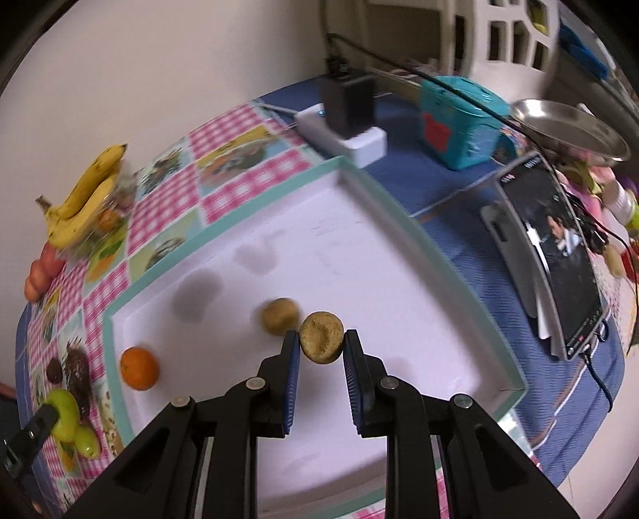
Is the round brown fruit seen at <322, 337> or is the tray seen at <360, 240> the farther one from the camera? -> The tray
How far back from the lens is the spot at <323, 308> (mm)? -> 169 millimeters
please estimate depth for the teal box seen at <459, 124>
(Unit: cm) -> 16.2 centimeters
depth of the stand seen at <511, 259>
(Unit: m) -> 0.156 meters
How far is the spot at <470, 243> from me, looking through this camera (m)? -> 0.170 meters
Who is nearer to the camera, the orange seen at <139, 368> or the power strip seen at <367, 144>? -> The orange
